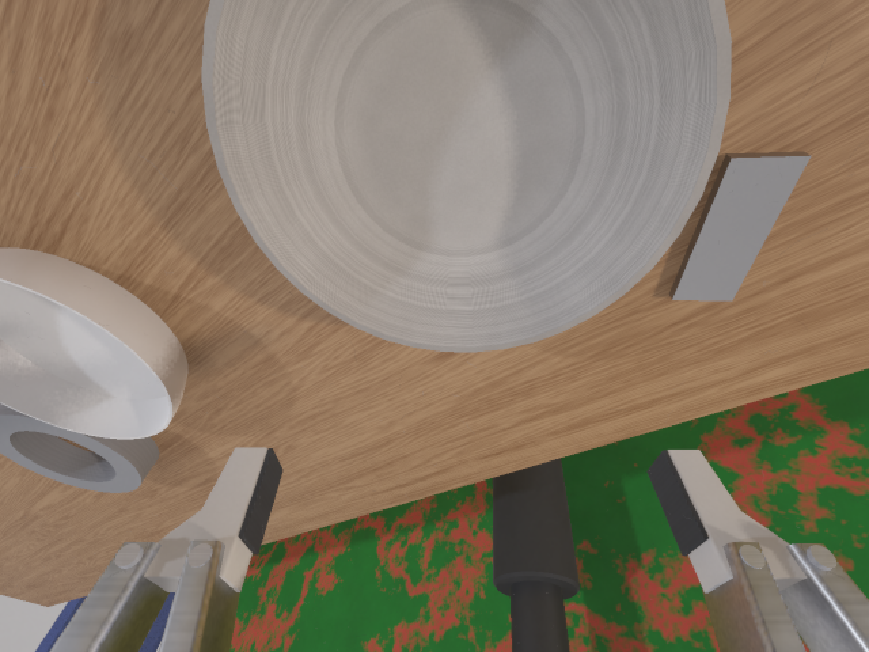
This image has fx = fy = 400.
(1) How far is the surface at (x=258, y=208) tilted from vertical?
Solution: approximately 29°
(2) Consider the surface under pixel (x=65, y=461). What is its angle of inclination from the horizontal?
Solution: approximately 90°
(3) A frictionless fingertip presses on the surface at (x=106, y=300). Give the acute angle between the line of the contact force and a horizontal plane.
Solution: approximately 14°
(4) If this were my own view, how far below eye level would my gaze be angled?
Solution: approximately 48°
